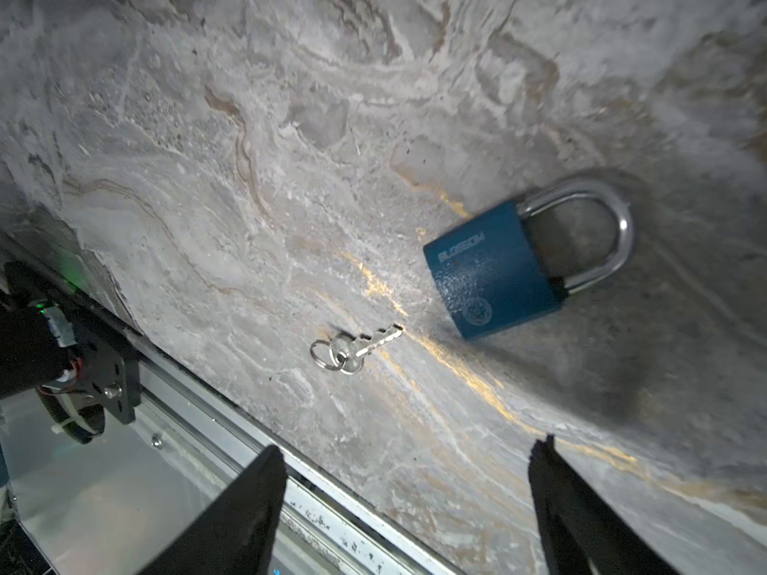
<question>to bring the ringed key located at (357, 343) to the blue padlock located at (502, 269), closer to camera or farther from camera?</question>
<answer>Closer</answer>
<question>right or left: gripper position relative to the ringed key located at (357, 343) in the photo?</question>
<answer>Right</answer>
<question>What's the sideways direction that gets the gripper in line with the blue padlock located at (502, 269)?</question>
<answer>Right</answer>
<question>So the gripper's too close to the blue padlock located at (502, 269) — which way should it move in the image, up or down?</question>
<answer>Down</answer>
